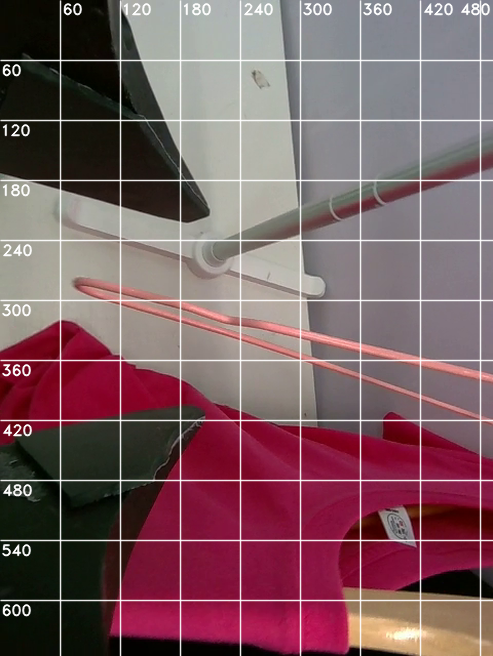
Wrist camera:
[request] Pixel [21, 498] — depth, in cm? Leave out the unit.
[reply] 7.6
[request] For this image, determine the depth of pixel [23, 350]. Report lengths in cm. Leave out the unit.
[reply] 41.8
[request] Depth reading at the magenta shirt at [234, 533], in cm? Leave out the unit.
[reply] 19.3
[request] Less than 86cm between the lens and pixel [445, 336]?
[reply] Yes
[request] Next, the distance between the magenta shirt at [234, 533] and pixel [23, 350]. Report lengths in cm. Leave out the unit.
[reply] 32.7
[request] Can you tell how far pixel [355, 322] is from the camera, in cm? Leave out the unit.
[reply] 56.6
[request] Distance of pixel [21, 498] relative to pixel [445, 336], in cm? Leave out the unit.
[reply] 46.5
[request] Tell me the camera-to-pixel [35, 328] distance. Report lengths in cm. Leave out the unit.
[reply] 43.2
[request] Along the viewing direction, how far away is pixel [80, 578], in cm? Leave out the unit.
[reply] 5.2
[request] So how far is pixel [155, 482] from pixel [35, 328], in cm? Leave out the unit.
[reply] 39.1
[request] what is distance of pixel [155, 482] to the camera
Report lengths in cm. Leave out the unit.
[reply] 9.9
